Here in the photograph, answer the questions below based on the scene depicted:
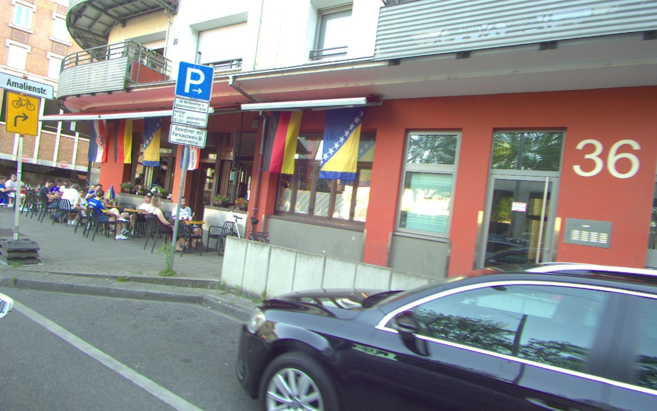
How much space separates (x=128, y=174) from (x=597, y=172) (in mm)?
13113

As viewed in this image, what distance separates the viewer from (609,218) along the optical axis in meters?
5.18

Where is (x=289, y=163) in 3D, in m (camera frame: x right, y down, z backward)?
(-0.96, -1.18, -8.04)

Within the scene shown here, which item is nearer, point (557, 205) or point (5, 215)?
point (557, 205)

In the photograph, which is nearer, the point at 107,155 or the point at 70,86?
the point at 70,86

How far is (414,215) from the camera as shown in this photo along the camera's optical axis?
686cm

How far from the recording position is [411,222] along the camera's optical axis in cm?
687

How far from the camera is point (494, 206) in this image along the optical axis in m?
6.09

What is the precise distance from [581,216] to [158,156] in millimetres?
10758

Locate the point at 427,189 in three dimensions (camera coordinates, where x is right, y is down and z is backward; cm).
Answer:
(194, -49, -674)

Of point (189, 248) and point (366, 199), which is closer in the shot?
point (366, 199)

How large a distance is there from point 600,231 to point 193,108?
6874mm

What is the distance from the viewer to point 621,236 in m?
5.09

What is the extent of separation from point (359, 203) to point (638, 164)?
496 centimetres

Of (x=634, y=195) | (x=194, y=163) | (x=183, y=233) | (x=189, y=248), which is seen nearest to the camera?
(x=634, y=195)

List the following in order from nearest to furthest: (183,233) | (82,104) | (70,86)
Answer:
(183,233), (70,86), (82,104)

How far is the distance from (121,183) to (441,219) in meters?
10.8

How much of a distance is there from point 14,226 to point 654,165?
14404mm

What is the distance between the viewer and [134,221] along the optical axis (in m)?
9.81

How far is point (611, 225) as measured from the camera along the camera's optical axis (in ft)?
17.0

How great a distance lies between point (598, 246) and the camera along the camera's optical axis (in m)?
5.23

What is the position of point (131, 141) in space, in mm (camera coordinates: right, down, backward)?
(-6751, -2407, -11504)

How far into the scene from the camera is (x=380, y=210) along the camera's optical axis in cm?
697
